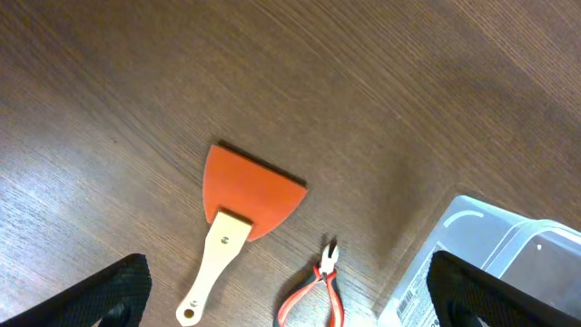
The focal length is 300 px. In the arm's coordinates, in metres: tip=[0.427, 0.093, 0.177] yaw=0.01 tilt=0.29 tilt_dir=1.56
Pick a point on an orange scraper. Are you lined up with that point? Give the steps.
Orange scraper: at (252, 196)
Where the gripper would land: (289, 166)
Offset right in the picture ≈ -0.033 m
Offset up in the picture ≈ -0.028 m
Picture right, in the arm's axes = (cos(yaw), sin(yaw)) = (cos(0.01), sin(0.01)) = (1.000, 0.010)
Picture up, in the arm's axes = (-sin(yaw), cos(yaw)) = (-0.010, 1.000)
Move = offset right * picture right + offset up * picture up = -0.033 * (1.000, 0.010) + (-0.028) * (-0.010, 1.000) = (-0.033, -0.028) m
Target = tip + move = (0.427, 0.093) + (-0.033, -0.028) = (0.394, 0.065) m
Distance to move = sqrt((-0.033)^2 + (-0.028)^2) = 0.043 m
Lined up (within 0.02 m)? 0.043 >= 0.02, so no
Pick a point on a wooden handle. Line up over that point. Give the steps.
Wooden handle: at (229, 232)
Where the gripper would land: (289, 166)
Offset right in the picture ≈ -0.056 m
Offset up in the picture ≈ -0.059 m
Picture right, in the arm's axes = (cos(yaw), sin(yaw)) = (cos(0.01), sin(0.01)) = (1.000, 0.010)
Picture up, in the arm's axes = (-sin(yaw), cos(yaw)) = (-0.010, 1.000)
Move = offset right * picture right + offset up * picture up = -0.056 * (1.000, 0.010) + (-0.059) * (-0.010, 1.000) = (-0.055, -0.060) m
Target = tip + move = (0.427, 0.093) + (-0.055, -0.060) = (0.372, 0.033) m
Distance to move = sqrt((-0.055)^2 + (-0.060)^2) = 0.081 m
Lined up to begin with (within 0.02 m)? 0.081 >= 0.02, so no
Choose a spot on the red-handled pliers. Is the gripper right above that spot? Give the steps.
Red-handled pliers: at (323, 271)
Where the gripper would land: (289, 166)
Offset right in the picture ≈ 0.035 m
Offset up in the picture ≈ -0.103 m
Picture right, in the arm's axes = (cos(yaw), sin(yaw)) = (cos(0.01), sin(0.01)) = (1.000, 0.010)
Picture up, in the arm's axes = (-sin(yaw), cos(yaw)) = (-0.010, 1.000)
Move = offset right * picture right + offset up * picture up = 0.035 * (1.000, 0.010) + (-0.103) * (-0.010, 1.000) = (0.036, -0.103) m
Target = tip + move = (0.427, 0.093) + (0.036, -0.103) = (0.463, -0.010) m
Distance to move = sqrt(0.036^2 + (-0.103)^2) = 0.109 m
Lined up (within 0.02 m)? 0.109 >= 0.02, so no
